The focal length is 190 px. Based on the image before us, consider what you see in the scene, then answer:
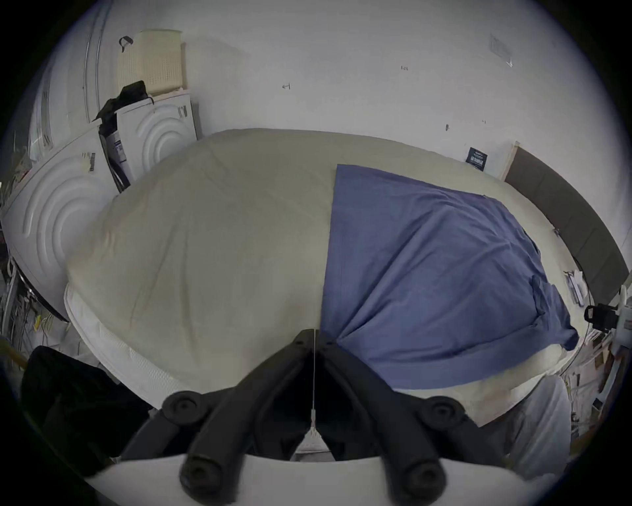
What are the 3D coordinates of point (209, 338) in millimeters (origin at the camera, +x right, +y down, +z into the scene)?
(-122, 96, 177)

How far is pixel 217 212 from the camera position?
0.31 metres

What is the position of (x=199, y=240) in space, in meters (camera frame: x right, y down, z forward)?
(-0.190, -0.021, 0.266)

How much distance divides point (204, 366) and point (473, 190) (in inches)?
33.02

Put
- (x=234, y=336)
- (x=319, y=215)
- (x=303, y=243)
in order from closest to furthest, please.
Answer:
(x=234, y=336) < (x=303, y=243) < (x=319, y=215)

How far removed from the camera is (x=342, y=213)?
319mm

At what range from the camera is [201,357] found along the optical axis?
16.2 centimetres

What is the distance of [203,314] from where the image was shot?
0.19 metres

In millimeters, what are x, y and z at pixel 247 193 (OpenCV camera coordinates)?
(-143, -124, 355)

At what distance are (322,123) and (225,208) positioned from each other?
3.007 feet

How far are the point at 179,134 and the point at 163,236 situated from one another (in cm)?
93.6

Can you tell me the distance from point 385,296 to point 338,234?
0.12 meters

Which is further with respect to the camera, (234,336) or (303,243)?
(303,243)

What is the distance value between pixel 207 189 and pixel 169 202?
10.0 centimetres

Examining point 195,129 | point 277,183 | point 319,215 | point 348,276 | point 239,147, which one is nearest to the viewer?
point 348,276

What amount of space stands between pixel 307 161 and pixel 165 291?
1.520 feet

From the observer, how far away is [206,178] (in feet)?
1.34

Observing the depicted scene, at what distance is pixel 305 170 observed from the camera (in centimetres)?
43.6

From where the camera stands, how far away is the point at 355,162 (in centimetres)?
50.1

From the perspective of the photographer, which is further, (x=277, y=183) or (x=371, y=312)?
(x=277, y=183)

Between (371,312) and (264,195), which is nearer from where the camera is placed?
(371,312)

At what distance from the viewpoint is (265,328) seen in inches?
7.41

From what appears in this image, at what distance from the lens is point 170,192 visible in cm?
37.0
